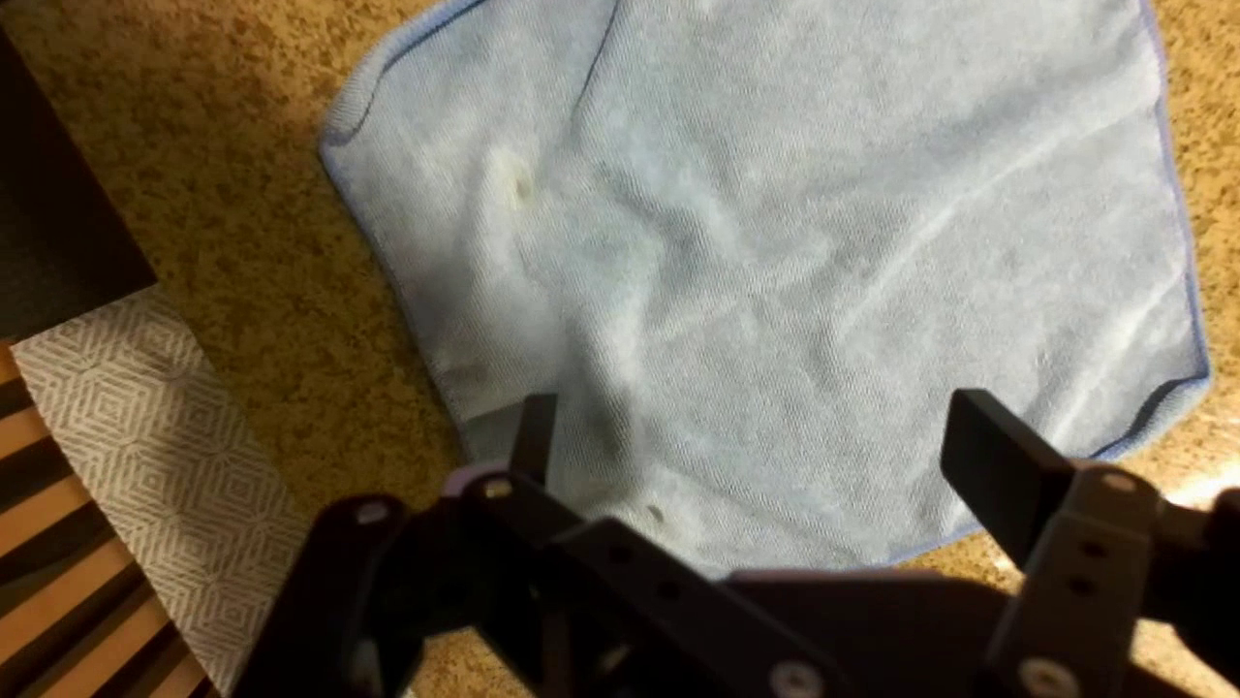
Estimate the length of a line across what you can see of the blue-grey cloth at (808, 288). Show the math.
Actual size ≈ 41.7 cm
Edge pixels: (396, 288), (1196, 288)
Apparent size = 1196 - 396 = 800 px
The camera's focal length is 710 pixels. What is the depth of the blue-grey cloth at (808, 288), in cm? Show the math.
Depth = focal length × actual size / apparent size = 710 × 41.7 / 800 = 37.0 cm
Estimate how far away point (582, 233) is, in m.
0.36
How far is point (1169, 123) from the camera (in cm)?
35.4
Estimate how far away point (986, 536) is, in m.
0.41
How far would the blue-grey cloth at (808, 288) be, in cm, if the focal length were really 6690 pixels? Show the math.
Depth = focal length × actual size / apparent size = 6690 × 41.7 / 800 = 348.7 cm
